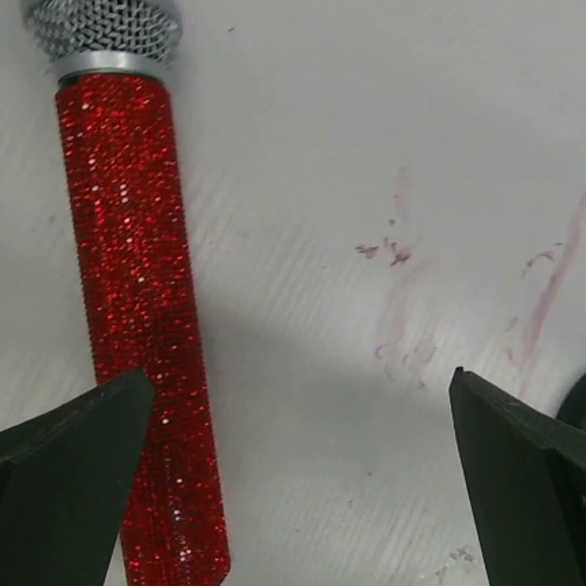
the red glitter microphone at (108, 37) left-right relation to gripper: Left
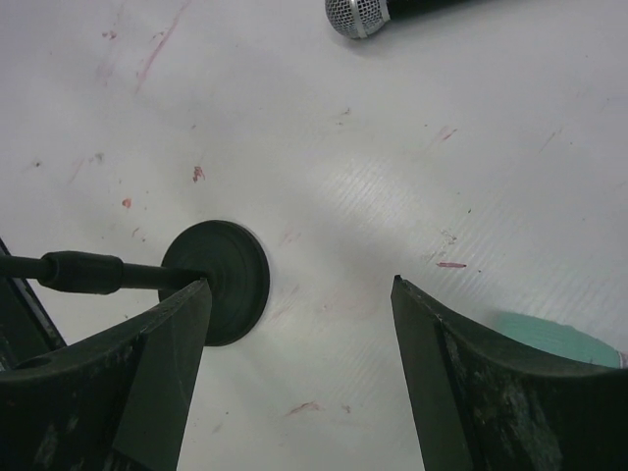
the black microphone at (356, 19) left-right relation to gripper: Right
